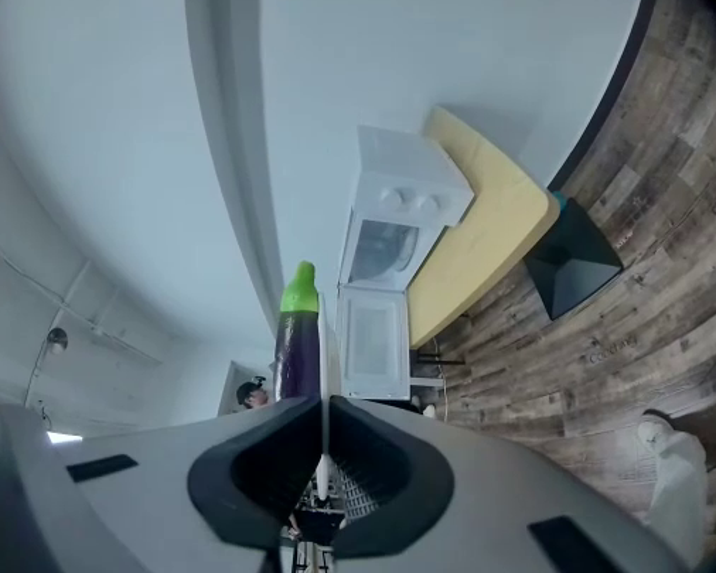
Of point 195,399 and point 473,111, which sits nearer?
point 473,111

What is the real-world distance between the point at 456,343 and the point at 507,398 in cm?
57.4

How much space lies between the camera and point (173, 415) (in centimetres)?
176.1

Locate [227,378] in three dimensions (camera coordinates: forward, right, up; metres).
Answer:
(2.206, -1.585, -1.149)

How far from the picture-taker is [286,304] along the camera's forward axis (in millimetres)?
134

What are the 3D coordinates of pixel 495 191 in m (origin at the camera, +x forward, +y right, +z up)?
(0.361, 0.265, 0.177)

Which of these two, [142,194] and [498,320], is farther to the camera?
[498,320]

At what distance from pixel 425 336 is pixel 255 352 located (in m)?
2.421

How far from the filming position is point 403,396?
0.618m

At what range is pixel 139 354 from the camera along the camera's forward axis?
177.0 cm

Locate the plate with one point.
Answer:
(320, 474)

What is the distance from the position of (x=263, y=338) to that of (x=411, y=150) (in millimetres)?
2168

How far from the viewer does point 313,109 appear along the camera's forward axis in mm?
624

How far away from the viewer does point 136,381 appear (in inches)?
68.49

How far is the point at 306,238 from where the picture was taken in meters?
1.153

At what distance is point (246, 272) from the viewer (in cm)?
115.7

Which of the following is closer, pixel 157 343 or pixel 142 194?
pixel 142 194

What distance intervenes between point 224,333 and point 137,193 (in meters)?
1.760

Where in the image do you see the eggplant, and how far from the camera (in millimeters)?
[300,347], 121 millimeters
